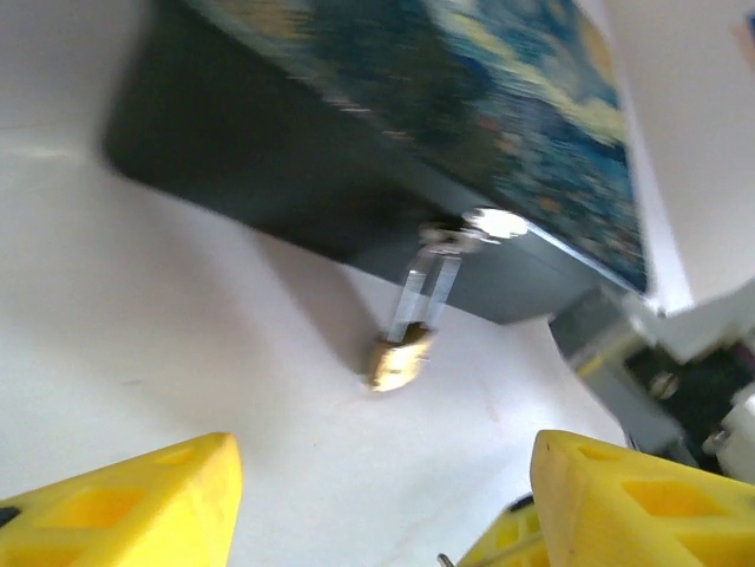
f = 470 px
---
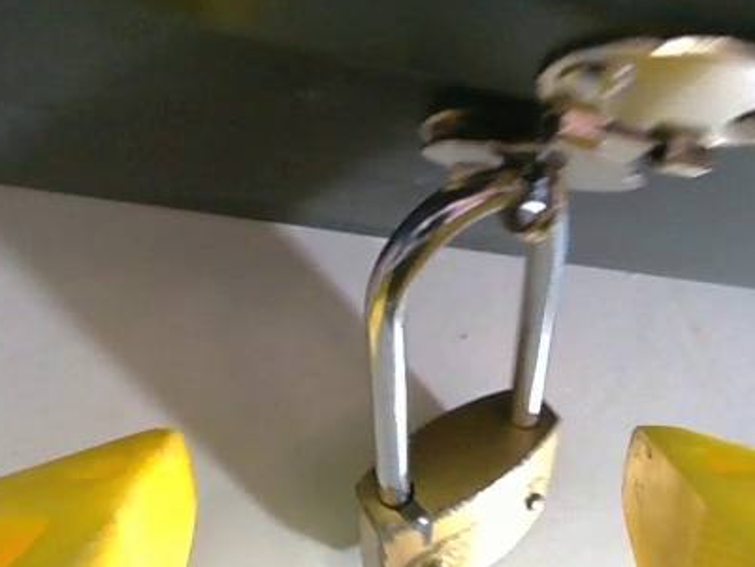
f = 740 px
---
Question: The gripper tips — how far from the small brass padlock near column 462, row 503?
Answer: 0.9cm

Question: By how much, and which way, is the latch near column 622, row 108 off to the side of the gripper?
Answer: right: 1.6cm

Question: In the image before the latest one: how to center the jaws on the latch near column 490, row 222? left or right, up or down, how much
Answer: right: 3.8cm / up: 1.9cm

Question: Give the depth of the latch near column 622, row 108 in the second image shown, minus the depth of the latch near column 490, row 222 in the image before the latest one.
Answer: -11.0cm

